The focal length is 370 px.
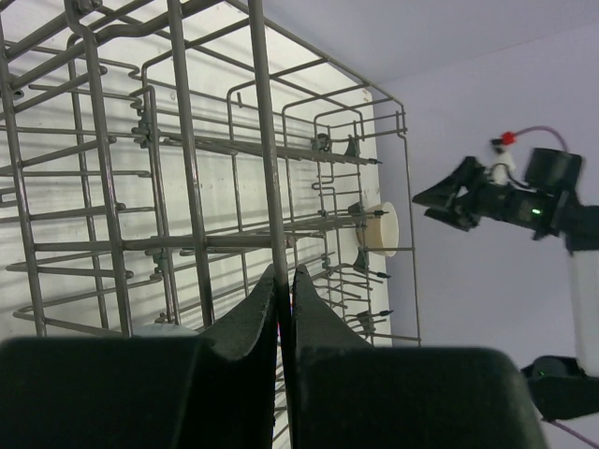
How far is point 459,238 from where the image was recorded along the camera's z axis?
87.3 centimetres

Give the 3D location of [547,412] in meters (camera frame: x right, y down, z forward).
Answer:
(0.350, 0.267, 0.522)

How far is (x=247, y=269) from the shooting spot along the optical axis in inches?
18.21

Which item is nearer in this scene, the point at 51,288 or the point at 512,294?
the point at 51,288

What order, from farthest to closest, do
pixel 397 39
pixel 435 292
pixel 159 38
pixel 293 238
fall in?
1. pixel 435 292
2. pixel 397 39
3. pixel 293 238
4. pixel 159 38

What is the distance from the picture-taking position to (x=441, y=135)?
87.4cm

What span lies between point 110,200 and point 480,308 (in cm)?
88.9

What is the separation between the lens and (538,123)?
773 mm

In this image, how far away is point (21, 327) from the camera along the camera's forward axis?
0.26 metres

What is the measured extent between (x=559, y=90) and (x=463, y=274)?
0.44 meters

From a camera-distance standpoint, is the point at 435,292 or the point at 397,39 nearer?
the point at 397,39

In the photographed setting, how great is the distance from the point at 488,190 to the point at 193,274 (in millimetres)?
476

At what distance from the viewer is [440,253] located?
898mm

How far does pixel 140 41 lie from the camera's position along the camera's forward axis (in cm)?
35.3

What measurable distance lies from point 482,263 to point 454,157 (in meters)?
0.26

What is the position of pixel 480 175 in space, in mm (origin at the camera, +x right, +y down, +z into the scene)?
(286, -86, 594)

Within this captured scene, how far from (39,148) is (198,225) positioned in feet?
0.71

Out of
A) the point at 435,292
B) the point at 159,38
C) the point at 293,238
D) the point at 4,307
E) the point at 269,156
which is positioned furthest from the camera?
the point at 435,292

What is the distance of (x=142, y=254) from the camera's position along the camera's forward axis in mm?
340

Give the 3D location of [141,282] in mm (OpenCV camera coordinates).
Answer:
(-147, 49, 326)

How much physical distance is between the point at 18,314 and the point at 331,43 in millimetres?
651

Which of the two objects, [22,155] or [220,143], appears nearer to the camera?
[22,155]

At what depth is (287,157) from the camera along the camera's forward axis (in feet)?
1.71
